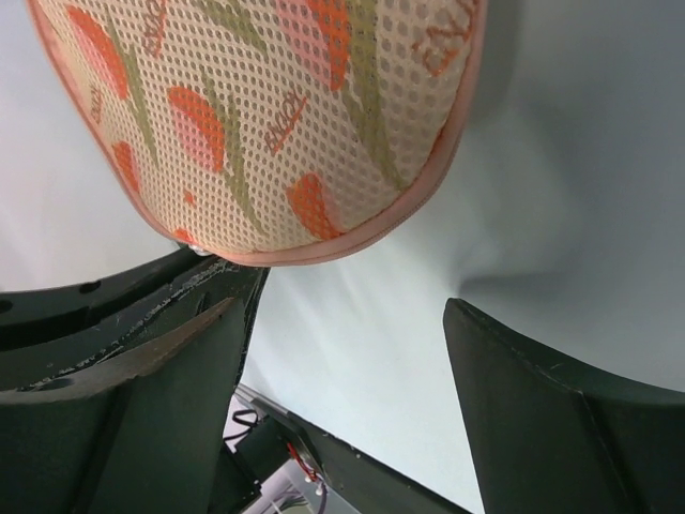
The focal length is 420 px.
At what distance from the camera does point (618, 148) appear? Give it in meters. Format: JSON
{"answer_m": 0.090}
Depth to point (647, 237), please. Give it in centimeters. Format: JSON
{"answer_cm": 9.6}
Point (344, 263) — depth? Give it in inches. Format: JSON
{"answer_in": 8.5}
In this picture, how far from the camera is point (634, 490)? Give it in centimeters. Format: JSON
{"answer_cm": 5.6}
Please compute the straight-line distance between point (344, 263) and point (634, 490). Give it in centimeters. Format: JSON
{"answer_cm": 16.7}
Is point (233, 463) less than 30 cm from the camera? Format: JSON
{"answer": false}
